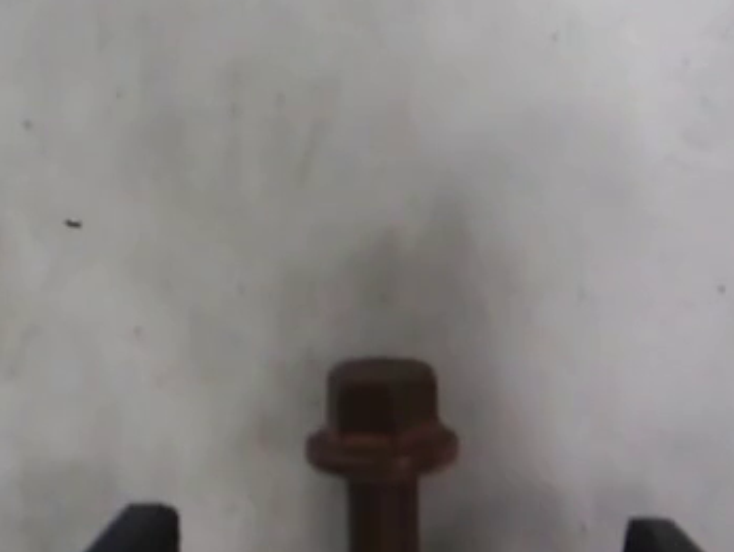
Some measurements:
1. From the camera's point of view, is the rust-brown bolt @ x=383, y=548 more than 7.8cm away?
yes
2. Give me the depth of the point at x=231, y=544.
12.7cm
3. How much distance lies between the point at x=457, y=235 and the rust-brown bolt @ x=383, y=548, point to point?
3.7cm
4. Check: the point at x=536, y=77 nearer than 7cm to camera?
no
